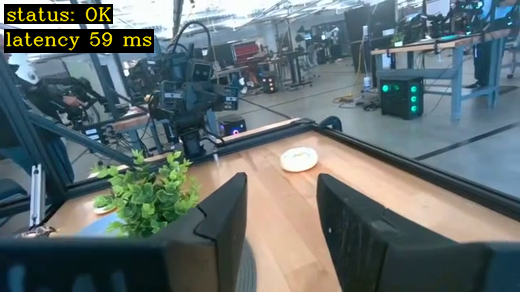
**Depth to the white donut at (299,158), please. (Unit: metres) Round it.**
0.6 m, roughly.

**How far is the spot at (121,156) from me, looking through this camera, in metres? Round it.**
Estimated at 0.7 m.

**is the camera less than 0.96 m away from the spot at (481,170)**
no

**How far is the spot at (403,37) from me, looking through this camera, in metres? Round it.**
About 3.6 m from the camera.

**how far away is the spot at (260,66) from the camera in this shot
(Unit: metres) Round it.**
Depth: 4.8 m.

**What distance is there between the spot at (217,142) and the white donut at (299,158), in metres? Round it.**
Close to 0.3 m.

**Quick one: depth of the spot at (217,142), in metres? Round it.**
Depth: 0.8 m.

